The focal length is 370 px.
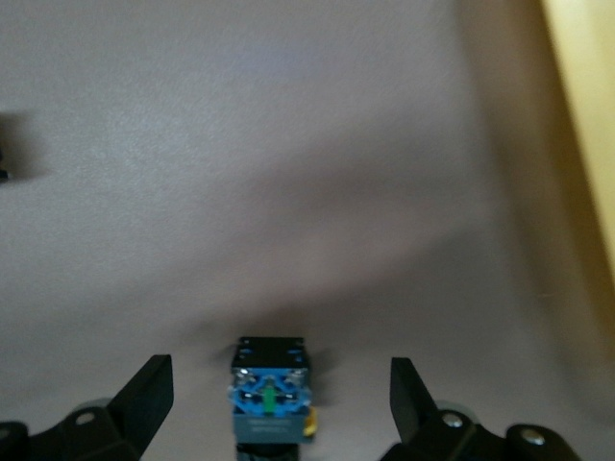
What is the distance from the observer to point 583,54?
0.16 meters

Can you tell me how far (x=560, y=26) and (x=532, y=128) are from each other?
4.2 centimetres

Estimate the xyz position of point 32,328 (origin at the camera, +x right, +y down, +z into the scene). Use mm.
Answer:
(-139, 49, 184)

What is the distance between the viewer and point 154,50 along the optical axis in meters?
0.16

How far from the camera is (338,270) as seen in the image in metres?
0.18

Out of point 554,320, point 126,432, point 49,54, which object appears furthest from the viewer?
point 554,320

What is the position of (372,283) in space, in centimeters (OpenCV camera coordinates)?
(3.1, 2.6, 18.5)

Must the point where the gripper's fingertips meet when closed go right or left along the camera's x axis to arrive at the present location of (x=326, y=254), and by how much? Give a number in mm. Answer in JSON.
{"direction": "right", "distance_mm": 19}

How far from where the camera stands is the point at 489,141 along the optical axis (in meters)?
0.17

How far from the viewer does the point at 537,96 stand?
168 millimetres

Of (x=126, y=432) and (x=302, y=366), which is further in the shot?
(x=302, y=366)

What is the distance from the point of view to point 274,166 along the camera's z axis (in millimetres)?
173

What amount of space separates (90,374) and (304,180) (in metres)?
0.15

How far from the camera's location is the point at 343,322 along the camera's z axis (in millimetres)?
188

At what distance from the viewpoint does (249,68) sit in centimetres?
16.4

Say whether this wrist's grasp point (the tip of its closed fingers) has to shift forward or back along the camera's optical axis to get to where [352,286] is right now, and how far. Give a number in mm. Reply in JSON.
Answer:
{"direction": "forward", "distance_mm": 21}

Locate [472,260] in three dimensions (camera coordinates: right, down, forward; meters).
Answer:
(0.080, 0.014, 0.183)

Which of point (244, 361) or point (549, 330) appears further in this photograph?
point (549, 330)

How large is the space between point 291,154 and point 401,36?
0.07m

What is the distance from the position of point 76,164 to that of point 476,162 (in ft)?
0.61

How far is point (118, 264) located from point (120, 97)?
7.8 cm

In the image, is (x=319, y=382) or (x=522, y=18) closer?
(x=522, y=18)

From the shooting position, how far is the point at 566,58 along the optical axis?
0.528ft

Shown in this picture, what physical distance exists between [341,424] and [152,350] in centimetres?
10.8

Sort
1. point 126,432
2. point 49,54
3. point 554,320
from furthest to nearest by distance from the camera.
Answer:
point 554,320, point 49,54, point 126,432

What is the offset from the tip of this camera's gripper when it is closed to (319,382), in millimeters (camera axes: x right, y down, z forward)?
(16, 19, 31)

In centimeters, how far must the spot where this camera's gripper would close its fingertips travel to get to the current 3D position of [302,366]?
0.8
